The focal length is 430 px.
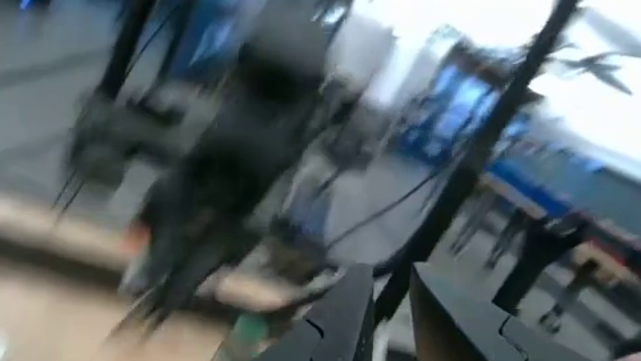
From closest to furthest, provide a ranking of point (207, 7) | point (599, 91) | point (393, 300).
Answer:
point (393, 300) → point (207, 7) → point (599, 91)

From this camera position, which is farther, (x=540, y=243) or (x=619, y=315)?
(x=619, y=315)

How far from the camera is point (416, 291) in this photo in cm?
9.5

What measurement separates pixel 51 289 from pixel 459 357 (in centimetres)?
72.6

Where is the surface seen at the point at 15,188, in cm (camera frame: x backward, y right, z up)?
(-226.8, -153.7, -4.3)

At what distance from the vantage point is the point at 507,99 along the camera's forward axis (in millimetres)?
679

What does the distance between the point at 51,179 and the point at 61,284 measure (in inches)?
84.28

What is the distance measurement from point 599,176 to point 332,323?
190.71 inches

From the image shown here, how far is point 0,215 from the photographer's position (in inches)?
28.70

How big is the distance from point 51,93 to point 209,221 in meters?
3.879

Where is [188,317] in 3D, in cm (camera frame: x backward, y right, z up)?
(-72.4, -21.9, -23.0)

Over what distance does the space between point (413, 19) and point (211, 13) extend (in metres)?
3.832

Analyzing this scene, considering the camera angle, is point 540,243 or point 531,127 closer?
point 540,243

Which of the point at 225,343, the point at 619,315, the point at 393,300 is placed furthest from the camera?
the point at 619,315

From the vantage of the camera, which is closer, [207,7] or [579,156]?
[207,7]

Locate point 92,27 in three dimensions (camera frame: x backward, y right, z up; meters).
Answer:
(-5.274, -2.646, 1.781)

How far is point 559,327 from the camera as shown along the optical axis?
3.698m

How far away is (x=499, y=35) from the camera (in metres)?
4.253

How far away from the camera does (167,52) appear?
93.3cm

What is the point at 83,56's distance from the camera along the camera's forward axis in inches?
180.83

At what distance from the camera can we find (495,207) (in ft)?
15.561

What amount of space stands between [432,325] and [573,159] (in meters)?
4.826

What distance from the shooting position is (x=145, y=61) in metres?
1.076
